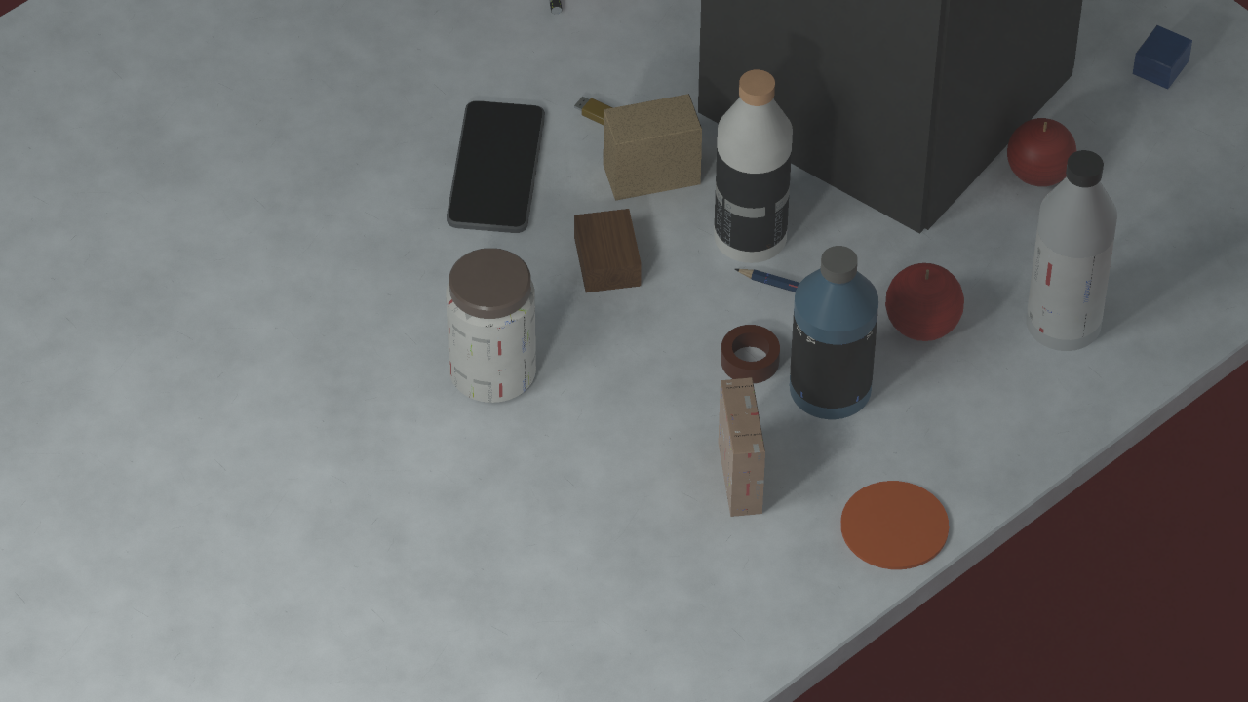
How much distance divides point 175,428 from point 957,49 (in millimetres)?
734

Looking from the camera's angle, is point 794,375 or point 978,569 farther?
point 978,569

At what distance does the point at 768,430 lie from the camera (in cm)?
350.8

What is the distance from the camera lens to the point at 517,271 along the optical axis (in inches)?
135.94

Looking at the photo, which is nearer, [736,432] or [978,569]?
[736,432]

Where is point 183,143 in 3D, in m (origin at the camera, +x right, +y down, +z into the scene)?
(-0.393, -0.185, 3.711)

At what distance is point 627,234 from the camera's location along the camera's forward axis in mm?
3607

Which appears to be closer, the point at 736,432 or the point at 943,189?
the point at 736,432

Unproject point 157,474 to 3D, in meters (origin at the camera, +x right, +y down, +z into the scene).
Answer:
(-0.390, 0.103, 3.474)

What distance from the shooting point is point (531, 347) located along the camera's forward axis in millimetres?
3497

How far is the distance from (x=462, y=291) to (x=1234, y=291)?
68.6 cm

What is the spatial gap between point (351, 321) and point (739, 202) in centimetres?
35.0

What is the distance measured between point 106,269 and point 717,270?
53.2 cm

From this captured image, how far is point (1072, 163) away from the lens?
3428 millimetres

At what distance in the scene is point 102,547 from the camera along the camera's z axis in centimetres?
342.5

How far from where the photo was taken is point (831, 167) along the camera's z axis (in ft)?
12.031

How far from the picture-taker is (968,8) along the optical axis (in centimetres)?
347.3
